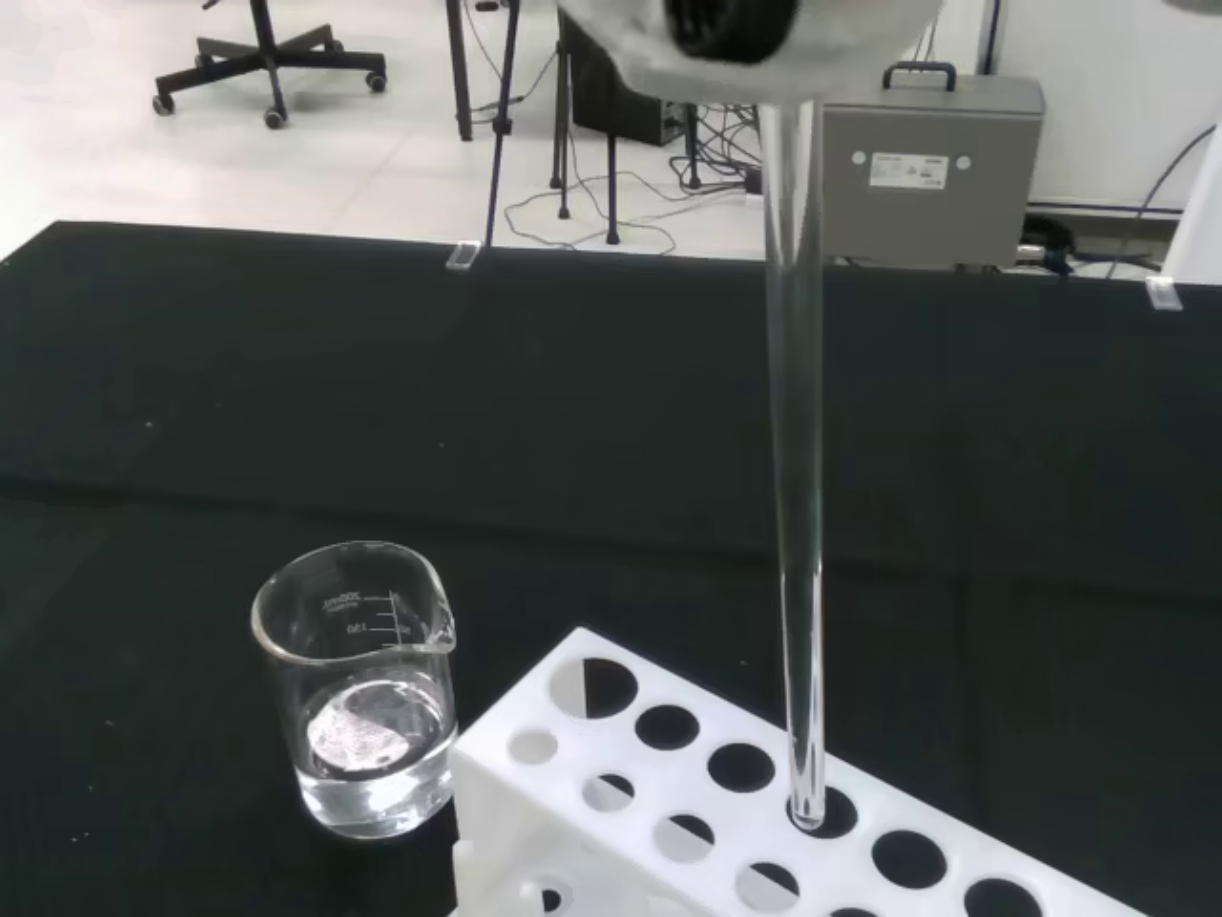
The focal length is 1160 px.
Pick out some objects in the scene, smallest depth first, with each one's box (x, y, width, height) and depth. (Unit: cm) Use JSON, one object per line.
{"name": "white test tube rack", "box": [451, 629, 689, 288], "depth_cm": 36.4}
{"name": "glass beaker", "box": [252, 541, 204, 298], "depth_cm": 47.0}
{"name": "gray case", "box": [825, 71, 219, 195], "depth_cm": 226.1}
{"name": "black office chair", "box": [153, 0, 235, 130], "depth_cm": 350.1}

